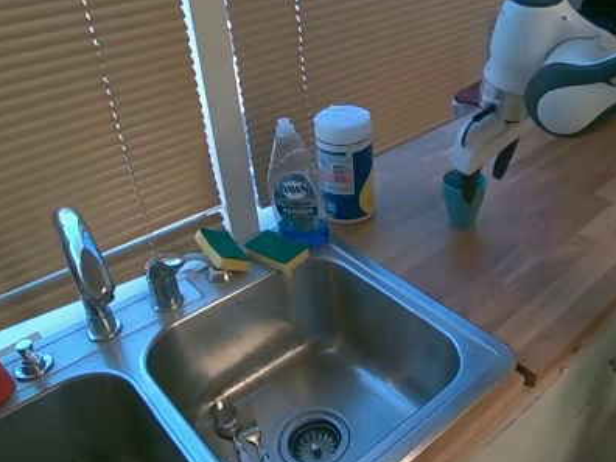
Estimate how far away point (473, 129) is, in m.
0.883
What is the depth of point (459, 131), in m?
0.892
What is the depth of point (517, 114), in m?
0.892
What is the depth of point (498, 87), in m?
0.870
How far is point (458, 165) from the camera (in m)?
0.915
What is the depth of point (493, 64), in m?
0.864
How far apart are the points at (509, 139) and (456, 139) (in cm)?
11.6
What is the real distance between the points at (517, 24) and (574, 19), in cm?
7.4
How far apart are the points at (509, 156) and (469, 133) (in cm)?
18.0
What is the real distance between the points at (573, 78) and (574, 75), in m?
0.004
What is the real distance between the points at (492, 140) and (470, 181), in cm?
8.5
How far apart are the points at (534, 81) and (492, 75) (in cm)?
11.3
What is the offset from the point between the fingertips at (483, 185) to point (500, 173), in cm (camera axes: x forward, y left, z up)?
1.6, -3.1, 2.1
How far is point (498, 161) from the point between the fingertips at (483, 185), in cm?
5.0
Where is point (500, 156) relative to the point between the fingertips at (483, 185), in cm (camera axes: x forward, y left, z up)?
-0.3, -2.8, 4.9
